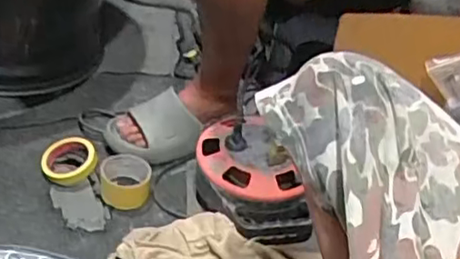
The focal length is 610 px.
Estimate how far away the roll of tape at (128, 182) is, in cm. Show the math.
Edge pixels: (125, 154), (125, 211)
True span ≈ 9.5 cm
Span in the image = 211 − 154 = 57 px
Depth = focal length × true span ÷ span in the image = 610 × 9.5 ÷ 57 = 101.7 cm
